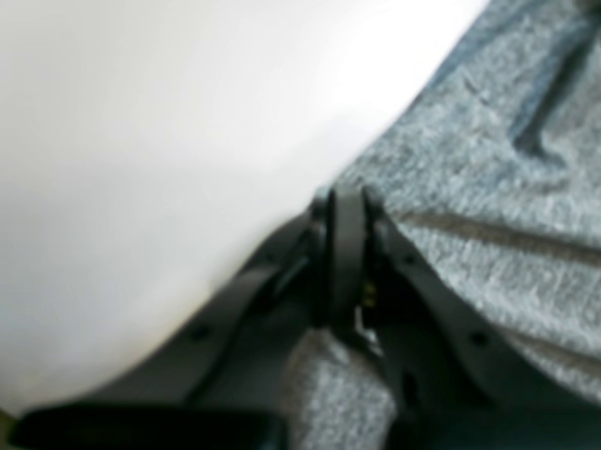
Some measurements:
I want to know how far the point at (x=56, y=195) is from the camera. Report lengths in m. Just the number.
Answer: 0.129
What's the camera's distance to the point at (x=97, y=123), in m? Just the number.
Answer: 0.129
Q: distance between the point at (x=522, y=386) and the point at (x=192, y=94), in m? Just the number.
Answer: 0.131
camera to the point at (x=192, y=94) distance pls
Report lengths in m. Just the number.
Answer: 0.129
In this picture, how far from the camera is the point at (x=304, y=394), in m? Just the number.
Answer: 0.122
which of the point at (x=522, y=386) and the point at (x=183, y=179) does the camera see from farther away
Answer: point at (x=183, y=179)
